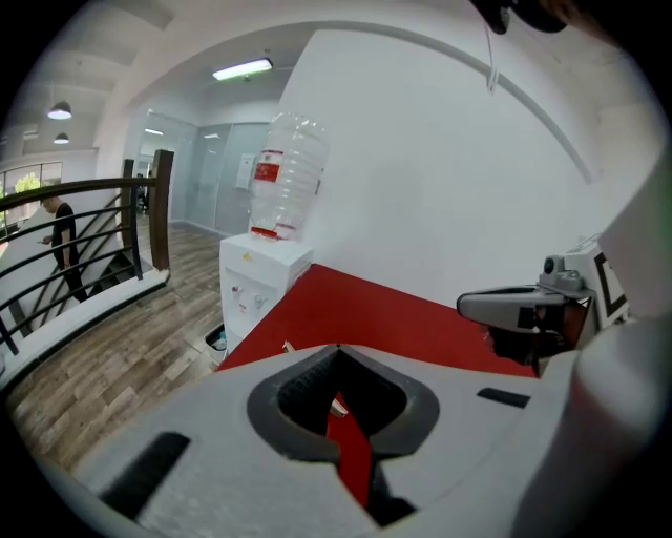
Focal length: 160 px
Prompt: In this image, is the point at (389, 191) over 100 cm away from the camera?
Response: No

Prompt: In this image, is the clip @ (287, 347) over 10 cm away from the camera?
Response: Yes

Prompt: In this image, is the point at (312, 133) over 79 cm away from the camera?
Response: No

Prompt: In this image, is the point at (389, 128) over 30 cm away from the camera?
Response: Yes

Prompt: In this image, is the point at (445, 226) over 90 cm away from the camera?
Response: No

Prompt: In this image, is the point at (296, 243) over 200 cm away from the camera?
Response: No

